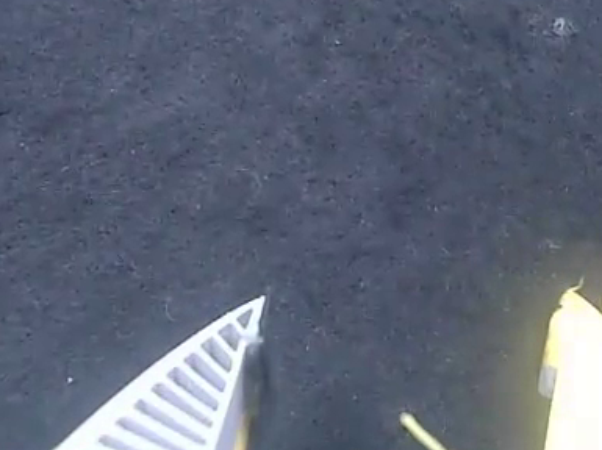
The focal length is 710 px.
Camera distance of point <52, 132>?
18.9 centimeters
Work out how far point <133, 124> is from the camera's viewpoint.
19.5 centimeters
Guess how far point <366, 110> is from the lens.
21.3 centimeters
What's the depth of point <164, 294> in this frame?
17.8 centimeters
Estimate, in the real 3D scene, the distance from point <351, 311> to point <164, 294>.
4.7 centimeters
